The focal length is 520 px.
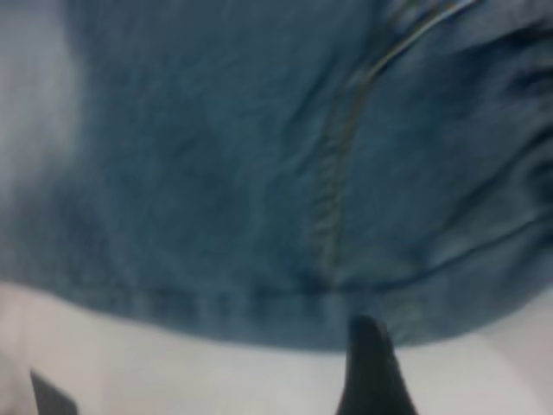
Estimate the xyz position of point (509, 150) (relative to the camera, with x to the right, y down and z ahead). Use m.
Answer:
(0.067, -0.018, 0.150)

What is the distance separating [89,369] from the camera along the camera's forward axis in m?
0.328

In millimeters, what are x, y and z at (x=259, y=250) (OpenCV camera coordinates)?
(-5, 16, 218)

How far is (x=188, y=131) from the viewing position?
232mm

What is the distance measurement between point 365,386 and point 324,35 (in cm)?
12.8

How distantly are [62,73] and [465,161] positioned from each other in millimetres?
221

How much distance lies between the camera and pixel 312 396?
21.7 cm

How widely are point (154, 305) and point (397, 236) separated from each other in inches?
5.80

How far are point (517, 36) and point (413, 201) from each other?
2.19 inches

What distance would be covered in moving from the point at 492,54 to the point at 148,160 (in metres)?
0.161

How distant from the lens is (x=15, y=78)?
12.52 inches

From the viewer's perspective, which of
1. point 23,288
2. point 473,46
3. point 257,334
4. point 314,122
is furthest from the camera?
point 23,288

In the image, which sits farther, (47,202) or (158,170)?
(47,202)

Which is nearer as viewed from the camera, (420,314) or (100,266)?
(420,314)

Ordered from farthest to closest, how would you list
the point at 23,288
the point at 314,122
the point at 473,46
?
1. the point at 23,288
2. the point at 314,122
3. the point at 473,46

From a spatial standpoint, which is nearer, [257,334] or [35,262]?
[257,334]

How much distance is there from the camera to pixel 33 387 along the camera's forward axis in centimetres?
38.3

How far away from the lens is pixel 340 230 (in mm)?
191

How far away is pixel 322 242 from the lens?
0.646ft

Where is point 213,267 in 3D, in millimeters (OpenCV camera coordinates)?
(-26, 25, 237)

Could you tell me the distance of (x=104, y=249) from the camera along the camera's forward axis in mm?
293

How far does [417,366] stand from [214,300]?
97 mm

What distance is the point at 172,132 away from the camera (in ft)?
0.785
